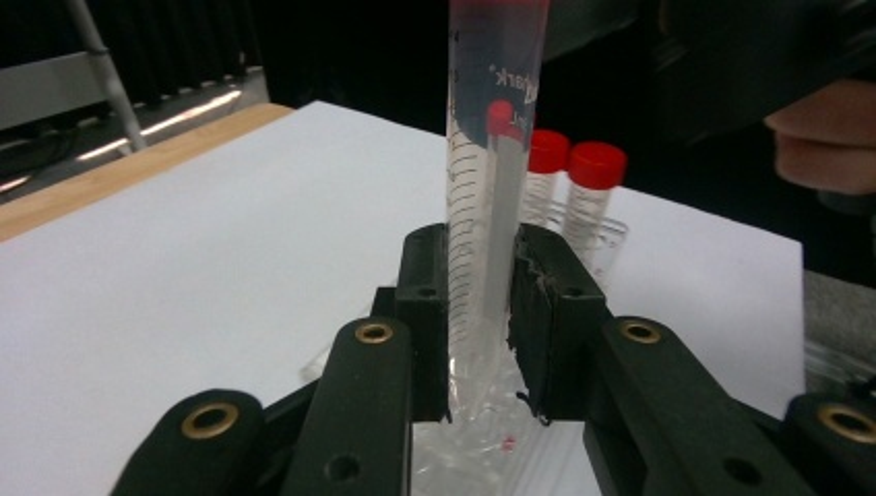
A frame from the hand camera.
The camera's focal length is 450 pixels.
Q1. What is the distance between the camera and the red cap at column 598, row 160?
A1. 173mm.

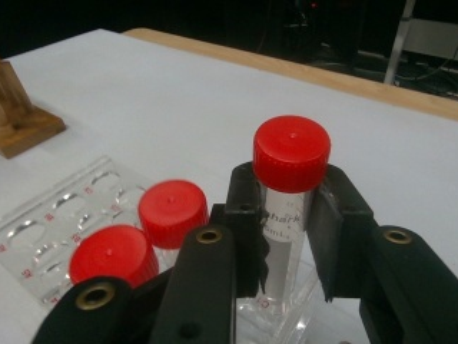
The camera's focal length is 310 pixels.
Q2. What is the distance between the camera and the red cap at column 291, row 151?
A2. 68mm.

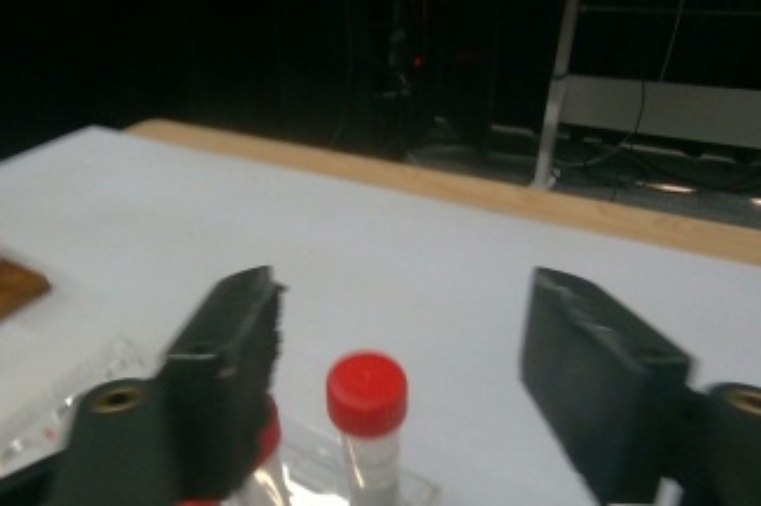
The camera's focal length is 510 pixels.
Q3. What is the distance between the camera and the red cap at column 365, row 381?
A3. 129mm.

